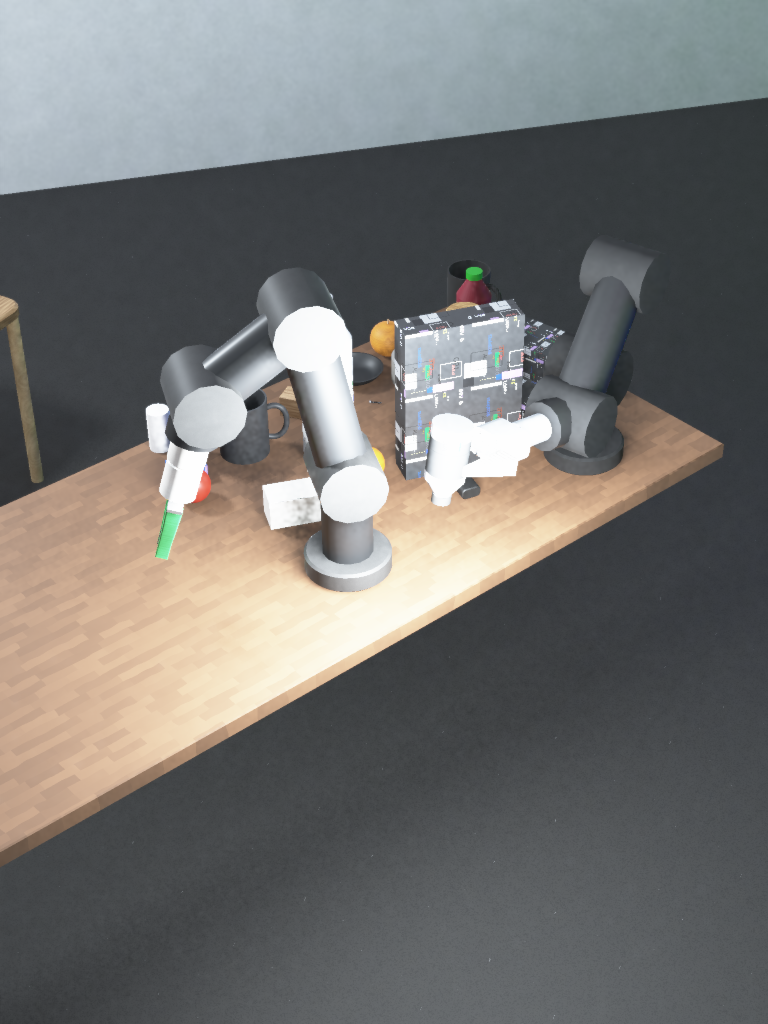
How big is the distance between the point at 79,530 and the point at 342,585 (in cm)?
46.5

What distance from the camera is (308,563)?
9.014 feet

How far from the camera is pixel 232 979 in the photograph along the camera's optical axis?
291.6cm

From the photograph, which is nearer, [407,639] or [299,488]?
[299,488]

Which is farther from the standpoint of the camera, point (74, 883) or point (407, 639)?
point (407, 639)

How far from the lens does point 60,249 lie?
4.955 meters

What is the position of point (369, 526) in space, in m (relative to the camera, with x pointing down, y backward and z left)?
(0.022, -2.720, 0.022)

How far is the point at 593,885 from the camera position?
120.79 inches

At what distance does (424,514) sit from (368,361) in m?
0.465

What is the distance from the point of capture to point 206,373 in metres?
2.492

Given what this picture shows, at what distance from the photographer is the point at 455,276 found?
3.363 metres

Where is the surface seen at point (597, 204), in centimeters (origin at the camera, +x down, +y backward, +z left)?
(-89.5, -513.5, -62.2)

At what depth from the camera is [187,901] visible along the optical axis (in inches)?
120.11

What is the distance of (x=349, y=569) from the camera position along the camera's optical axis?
2.728 m

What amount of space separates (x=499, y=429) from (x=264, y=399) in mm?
495

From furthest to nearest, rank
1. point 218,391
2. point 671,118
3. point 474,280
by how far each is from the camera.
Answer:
point 671,118 → point 474,280 → point 218,391

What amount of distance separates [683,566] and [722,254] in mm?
1414
